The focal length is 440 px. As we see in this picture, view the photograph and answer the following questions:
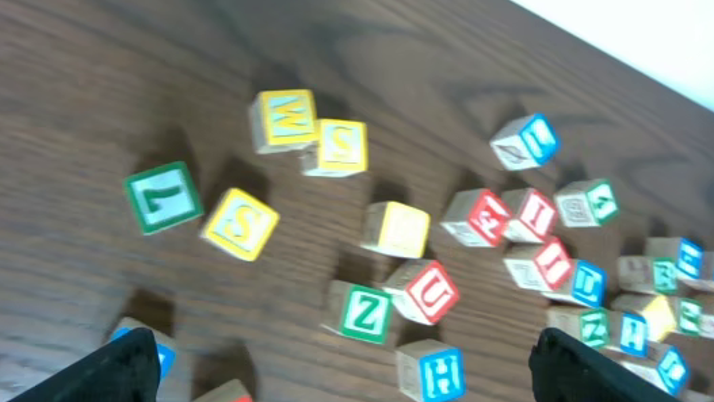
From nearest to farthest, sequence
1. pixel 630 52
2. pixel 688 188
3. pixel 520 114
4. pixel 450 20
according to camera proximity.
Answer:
pixel 450 20 < pixel 520 114 < pixel 630 52 < pixel 688 188

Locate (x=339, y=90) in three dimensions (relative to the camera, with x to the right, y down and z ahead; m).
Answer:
(-0.012, -0.074, 0.294)

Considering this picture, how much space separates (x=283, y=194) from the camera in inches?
10.71

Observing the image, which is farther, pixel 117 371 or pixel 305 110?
pixel 305 110

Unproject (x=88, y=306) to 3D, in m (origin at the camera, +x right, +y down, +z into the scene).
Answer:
(-0.139, 0.055, 0.222)

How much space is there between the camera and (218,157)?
0.843ft

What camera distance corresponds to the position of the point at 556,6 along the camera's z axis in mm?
381

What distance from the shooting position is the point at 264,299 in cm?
26.2

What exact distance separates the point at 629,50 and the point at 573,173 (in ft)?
0.469

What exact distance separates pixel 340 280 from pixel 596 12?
0.320m

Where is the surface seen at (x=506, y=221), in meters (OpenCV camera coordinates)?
(0.102, 0.014, 0.306)

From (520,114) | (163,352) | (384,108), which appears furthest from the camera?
(520,114)

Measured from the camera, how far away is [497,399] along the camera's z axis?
329 mm

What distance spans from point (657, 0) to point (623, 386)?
401 millimetres

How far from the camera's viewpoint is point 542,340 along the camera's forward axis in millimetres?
93

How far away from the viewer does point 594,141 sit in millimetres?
399

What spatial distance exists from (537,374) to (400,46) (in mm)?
268

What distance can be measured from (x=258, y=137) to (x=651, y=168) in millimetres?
383

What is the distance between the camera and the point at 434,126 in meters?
0.325

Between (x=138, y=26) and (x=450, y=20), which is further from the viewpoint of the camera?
(x=450, y=20)

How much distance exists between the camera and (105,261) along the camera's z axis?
227 millimetres

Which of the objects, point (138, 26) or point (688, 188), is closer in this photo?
point (138, 26)

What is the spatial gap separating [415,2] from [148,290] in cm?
26.8
